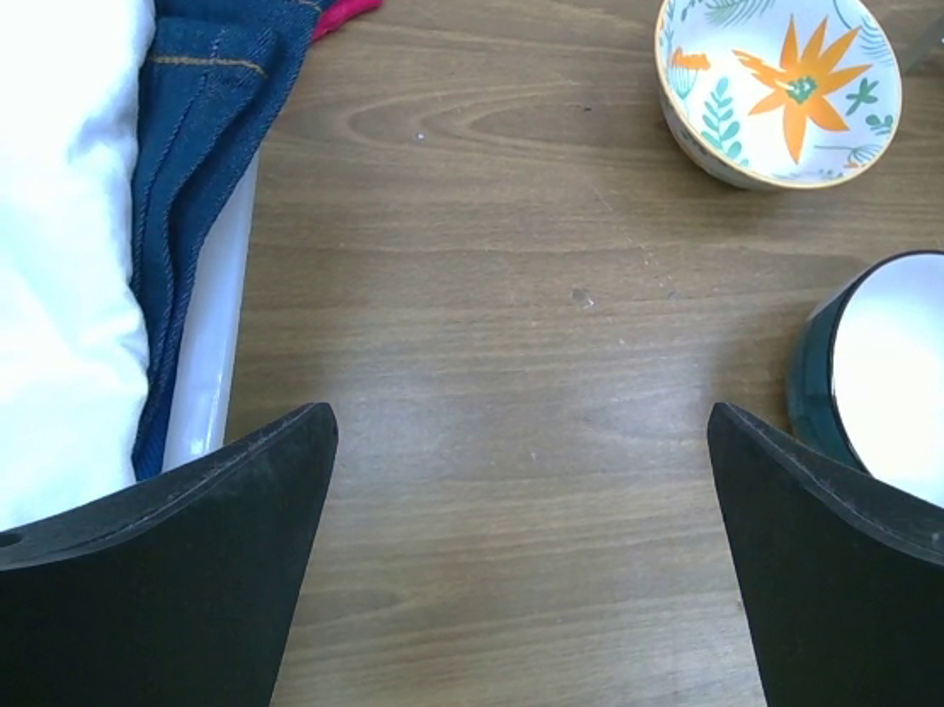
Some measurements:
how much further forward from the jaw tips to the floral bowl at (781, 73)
About 24.4 cm.

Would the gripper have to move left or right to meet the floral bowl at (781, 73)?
Right, as far as I can tell.

